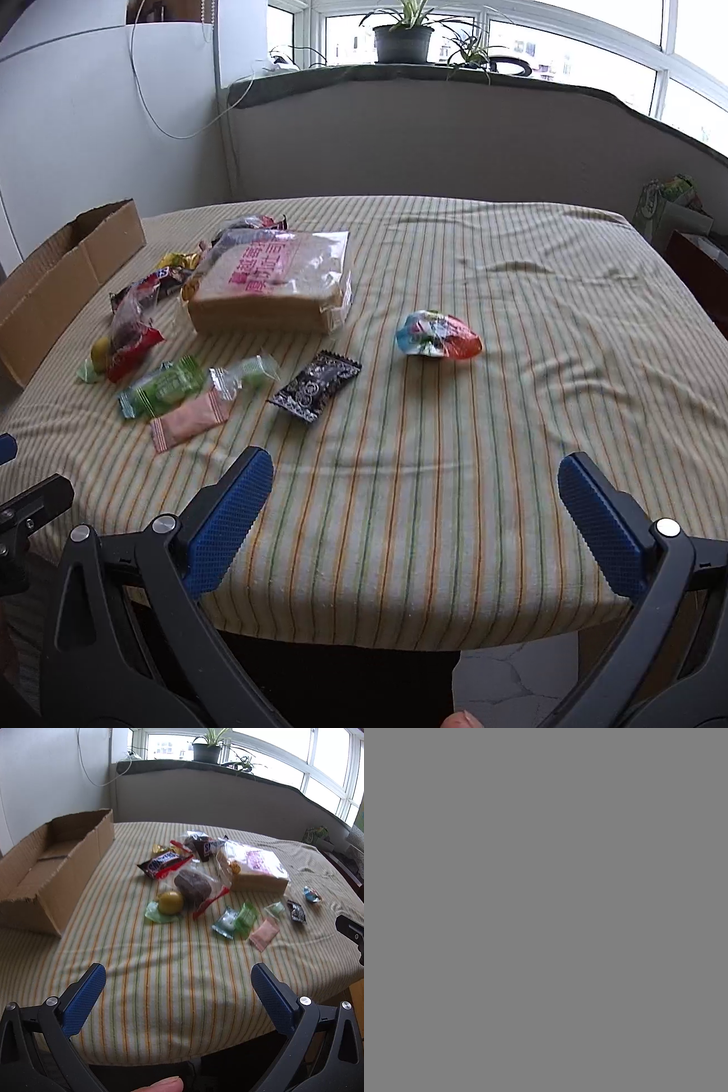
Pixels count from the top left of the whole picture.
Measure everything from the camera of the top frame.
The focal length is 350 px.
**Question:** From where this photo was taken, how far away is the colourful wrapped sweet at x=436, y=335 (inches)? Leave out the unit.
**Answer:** 7.4

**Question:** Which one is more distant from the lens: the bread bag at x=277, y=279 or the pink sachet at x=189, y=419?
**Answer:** bread bag

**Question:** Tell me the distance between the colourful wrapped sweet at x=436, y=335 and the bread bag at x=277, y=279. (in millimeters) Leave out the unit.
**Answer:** 104

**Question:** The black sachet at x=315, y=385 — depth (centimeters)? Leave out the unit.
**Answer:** 17.0

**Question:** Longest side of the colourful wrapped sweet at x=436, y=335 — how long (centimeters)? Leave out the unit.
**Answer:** 4.8

